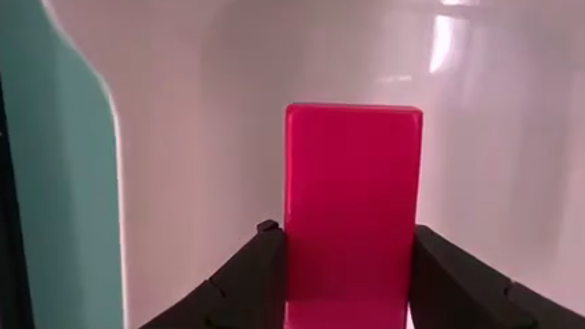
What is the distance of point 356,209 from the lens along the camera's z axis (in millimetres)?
95

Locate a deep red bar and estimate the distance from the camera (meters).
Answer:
(352, 190), 0.094 meters

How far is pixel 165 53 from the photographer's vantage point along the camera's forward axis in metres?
0.138

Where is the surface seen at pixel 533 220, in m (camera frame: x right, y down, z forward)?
(0.081, 0.019, 0.143)

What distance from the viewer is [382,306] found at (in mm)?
97

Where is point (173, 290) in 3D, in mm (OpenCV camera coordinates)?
(-42, 45, 156)

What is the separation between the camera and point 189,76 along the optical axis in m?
0.139

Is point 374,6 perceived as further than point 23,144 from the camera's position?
No

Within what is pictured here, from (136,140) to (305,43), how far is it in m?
0.063

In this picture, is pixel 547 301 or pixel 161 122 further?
pixel 161 122

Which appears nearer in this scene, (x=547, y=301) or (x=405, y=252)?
(x=547, y=301)

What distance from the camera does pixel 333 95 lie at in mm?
137

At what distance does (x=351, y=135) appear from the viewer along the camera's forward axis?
93 millimetres

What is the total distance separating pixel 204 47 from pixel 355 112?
0.212ft

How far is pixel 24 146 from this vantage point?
0.152 m

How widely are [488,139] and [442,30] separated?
0.038m

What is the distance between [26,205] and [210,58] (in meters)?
0.086

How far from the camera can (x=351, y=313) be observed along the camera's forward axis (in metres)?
0.098
